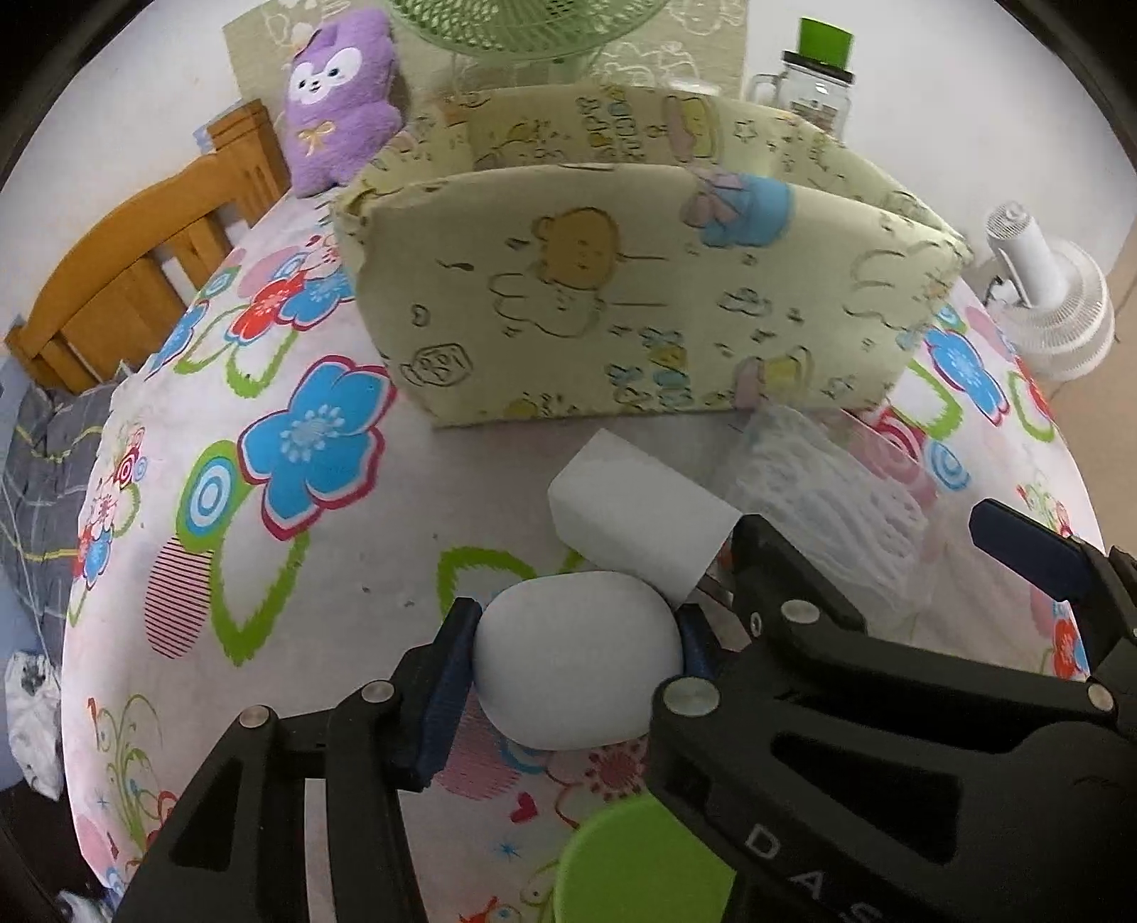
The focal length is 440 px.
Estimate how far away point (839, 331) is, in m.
0.118
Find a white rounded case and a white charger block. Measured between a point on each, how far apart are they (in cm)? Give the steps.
White rounded case: at (575, 681), depth ≈ 9.8 cm
White charger block: at (639, 512), depth ≈ 10.8 cm
Gap across the image ≈ 4.3 cm
Depth gap = 10.8 − 9.8 = 1.0 cm
Total distance = √(gap across the image² + depth gap²) = √(4.3² + 1.0²) = 4.4 cm
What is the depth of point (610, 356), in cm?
13.2
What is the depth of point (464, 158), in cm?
16.9
